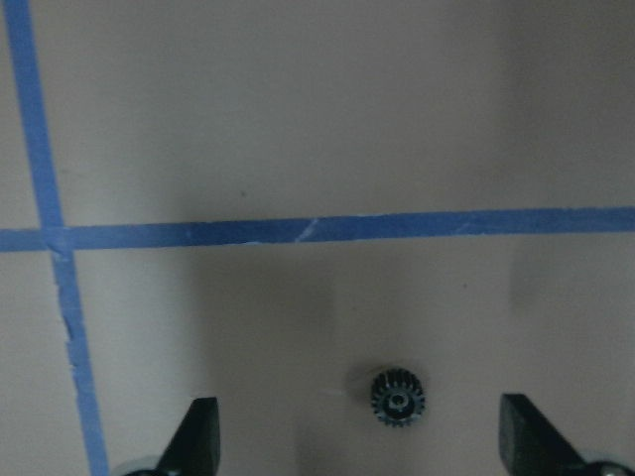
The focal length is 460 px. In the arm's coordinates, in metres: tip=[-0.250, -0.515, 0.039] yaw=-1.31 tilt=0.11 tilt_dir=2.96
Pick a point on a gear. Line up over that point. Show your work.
Gear: pixel (398, 399)
Where the gripper would land: (354, 357)
Gap right in the image ≈ 0.018 m
Gap up in the image ≈ -0.017 m
Image right, in the arm's axes = (cos(yaw), sin(yaw)) = (cos(-1.31), sin(-1.31)) = (0.258, -0.966)
Image up, in the arm's axes = (-sin(yaw), cos(yaw)) = (0.966, 0.258)
Move = gap right × image right + gap up × image up = 0.018 × (0.258, -0.966) + (-0.017) × (0.966, 0.258) = (-0.012, -0.022) m
Target = tip + move = (-0.250, -0.515) + (-0.012, -0.022) = (-0.262, -0.537) m
Distance to move = √((-0.012)² + (-0.022)²) = 0.025 m
Lined up to begin with (within 0.02 m)? 0.025 ≥ 0.02, so no
